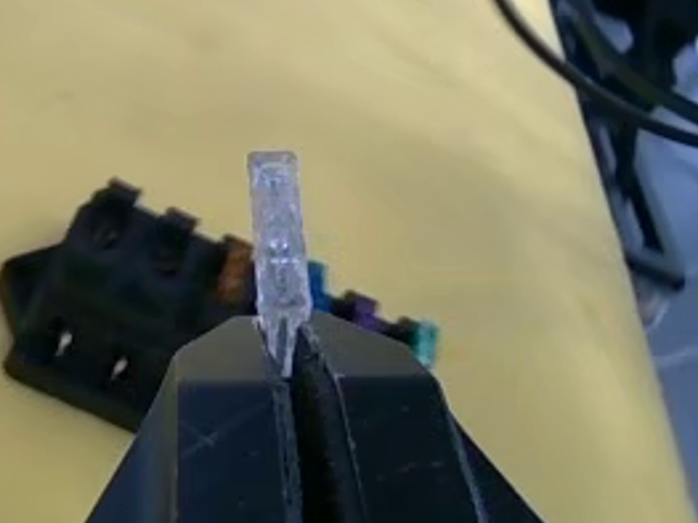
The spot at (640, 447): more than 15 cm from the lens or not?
Yes

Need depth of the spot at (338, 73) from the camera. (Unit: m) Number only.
0.407

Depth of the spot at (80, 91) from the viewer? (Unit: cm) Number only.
31.8

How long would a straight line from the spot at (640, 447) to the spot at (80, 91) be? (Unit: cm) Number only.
20.2

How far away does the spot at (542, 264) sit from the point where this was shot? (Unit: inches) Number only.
14.9

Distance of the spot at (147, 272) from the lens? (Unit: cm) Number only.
22.6

